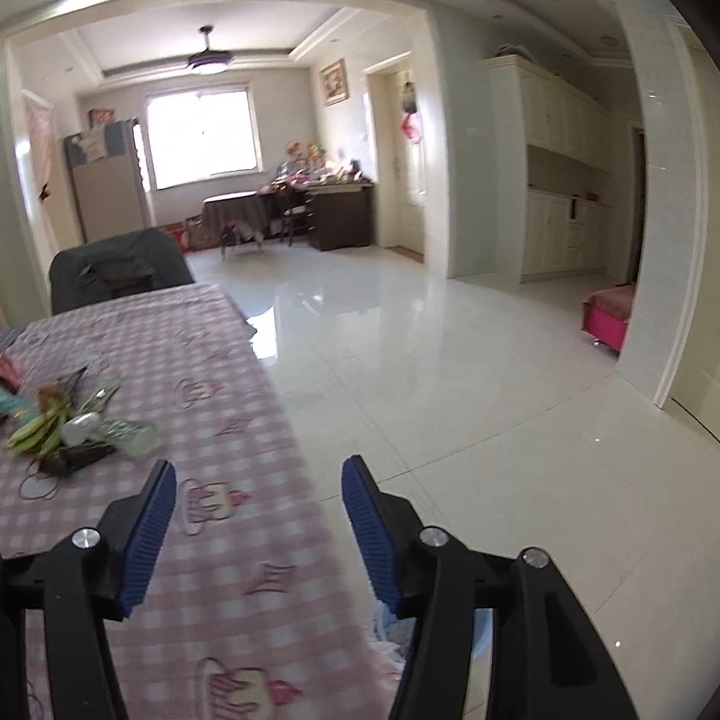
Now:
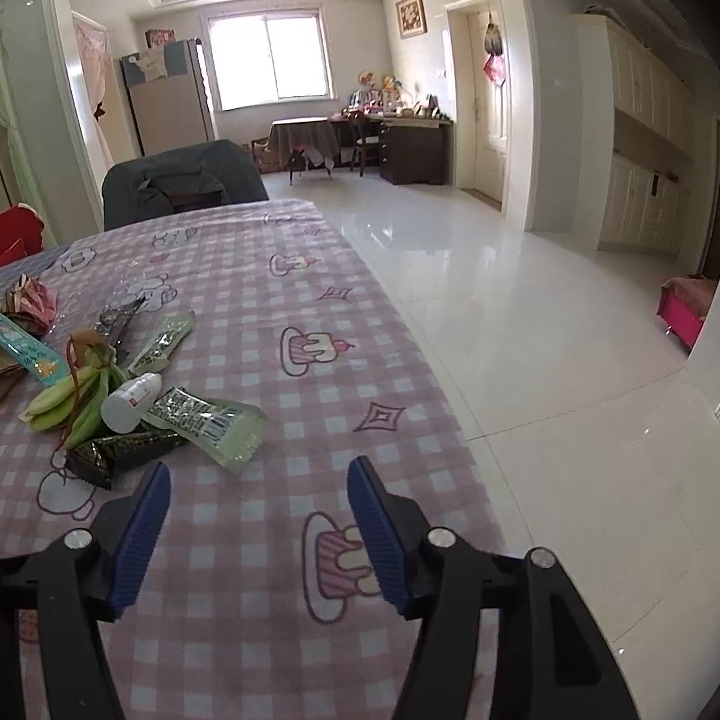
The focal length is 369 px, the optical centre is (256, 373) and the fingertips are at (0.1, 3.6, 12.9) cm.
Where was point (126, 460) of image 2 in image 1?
[79, 461]
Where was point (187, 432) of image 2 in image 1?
[114, 440]
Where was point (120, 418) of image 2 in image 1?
[74, 436]
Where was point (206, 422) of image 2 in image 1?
[125, 433]
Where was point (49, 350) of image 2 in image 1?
[23, 401]
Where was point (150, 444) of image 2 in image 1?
[92, 450]
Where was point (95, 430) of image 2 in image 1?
[58, 444]
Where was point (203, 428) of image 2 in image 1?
[123, 436]
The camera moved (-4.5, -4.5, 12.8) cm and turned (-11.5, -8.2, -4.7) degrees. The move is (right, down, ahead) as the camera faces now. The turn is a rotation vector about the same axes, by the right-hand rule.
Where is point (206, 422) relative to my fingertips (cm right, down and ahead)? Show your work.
In image 1: (125, 433)
Lens distortion: small
Corrected for the turn = (125, 433) rotated by (11.5, 8.2, 4.7) degrees = (182, 349)
Parallax in y = 349 - 422 = -73 px
Pixels from centre = 349 - 373 = -24 px
Depth = (focal length × move down - pixels from centre × move ahead) / parallax = (369 × (-4.5) - (-24) × 12.8) / (-73) = (-1660.5 - (-307.2)) / (-73) = -1353.3 / (-73) = 18.5 cm
Right of the camera = (x - centre x) × depth / focal length = (206 - 256) × 18.5 / 369 = -2.5 cm
Down from the camera = (y - centre y) × depth / focal length = (422 - 373) × 18.5 / 369 = 2.5 cm
From the fingertips = (right, down, depth) - fingertips = (-2.5, 2.5, 18.5) - (0.1, 3.6, 12.9) = (-2.6, -1.1, 5.6) cm
Between the fingers? no
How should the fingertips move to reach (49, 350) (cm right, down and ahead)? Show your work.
In image 1: (23, 401)
Lens distortion: too large to triangulate
Estimated depth ≈ 27.0 cm
Right of the camera ≈ -17.2 cm
Down from the camera ≈ -1.9 cm
From the fingertips = (right, down, depth) - fingertips = (-17.2, -1.9, 27.0) - (0.1, 3.6, 12.9) = (-17.3, -5.5, 14.1) cm
Between the fingers? no
